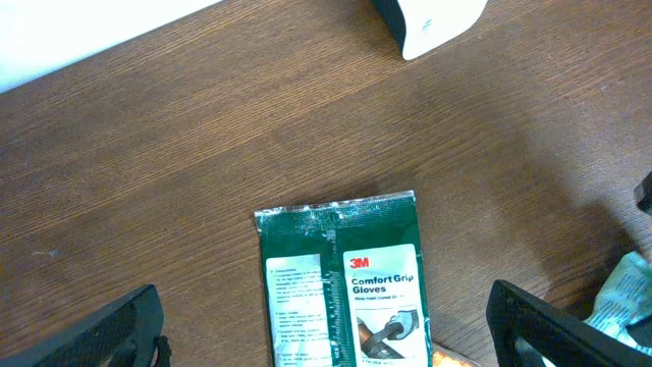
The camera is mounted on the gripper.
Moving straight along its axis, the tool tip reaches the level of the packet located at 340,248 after 16 centimeters.
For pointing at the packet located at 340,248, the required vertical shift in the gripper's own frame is down.
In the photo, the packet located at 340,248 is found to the right of the gripper.
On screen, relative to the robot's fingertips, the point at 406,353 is lower.
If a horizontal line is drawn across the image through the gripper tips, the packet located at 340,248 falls above it.
